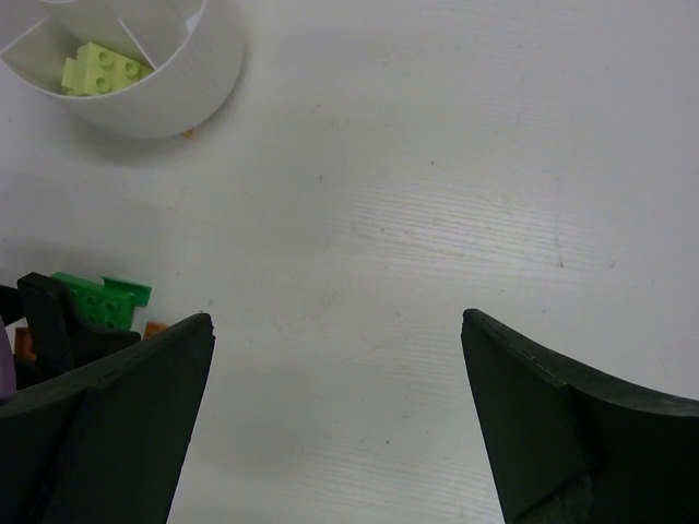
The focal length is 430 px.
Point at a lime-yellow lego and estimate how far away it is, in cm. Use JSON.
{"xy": [101, 71], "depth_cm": 26.5}
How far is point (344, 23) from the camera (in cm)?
34.6
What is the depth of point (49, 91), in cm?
27.8
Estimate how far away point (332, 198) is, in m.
0.335
